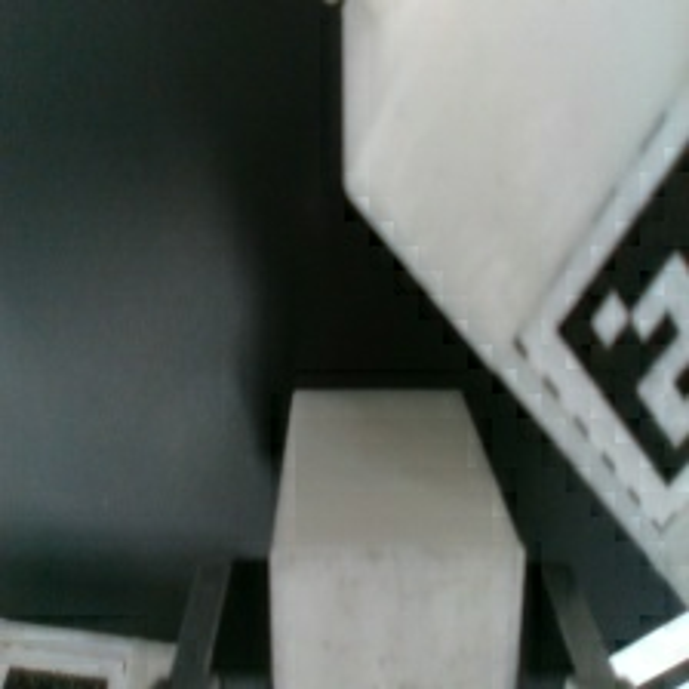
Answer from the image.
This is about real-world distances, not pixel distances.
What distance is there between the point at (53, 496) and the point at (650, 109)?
They're about 100 millimeters apart.

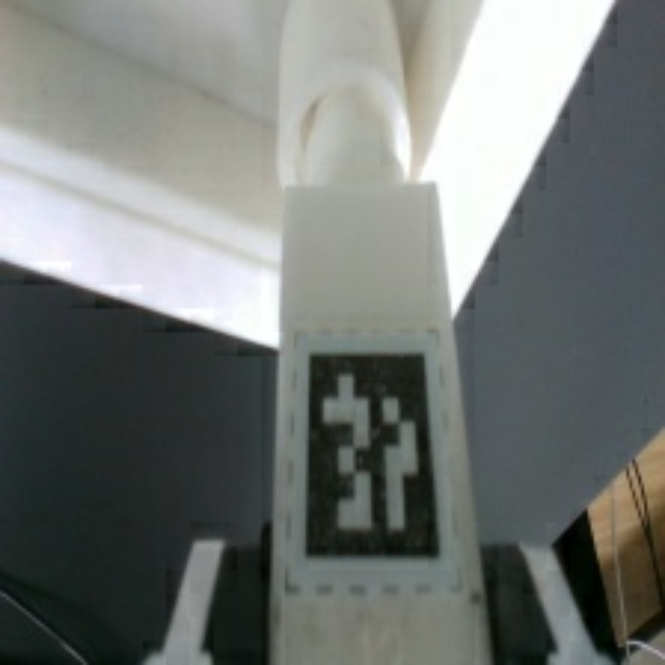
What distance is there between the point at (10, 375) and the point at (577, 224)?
They're about 229 millimeters apart.

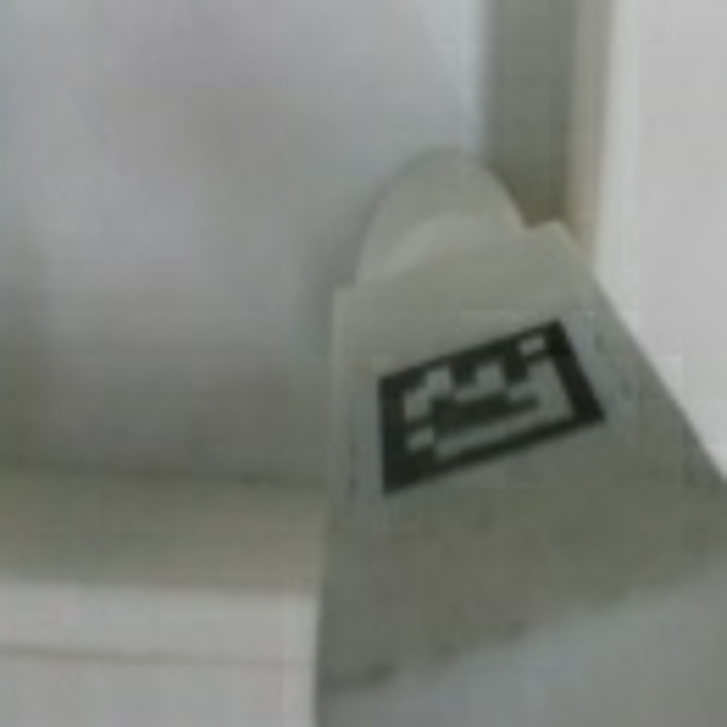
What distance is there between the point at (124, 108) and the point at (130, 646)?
They're about 49 millimeters apart.

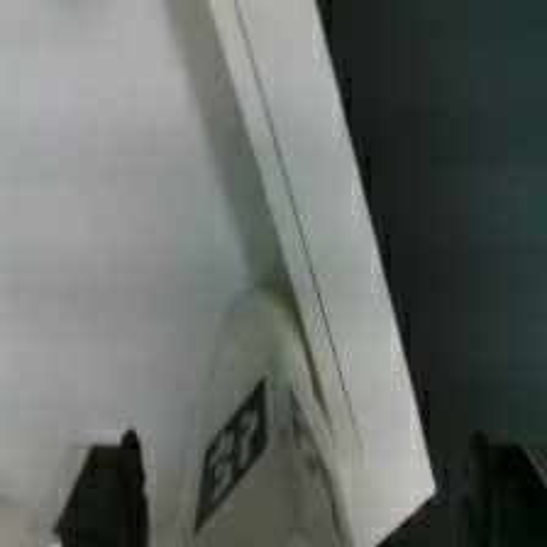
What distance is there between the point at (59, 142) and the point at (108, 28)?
They're about 29 millimeters apart.

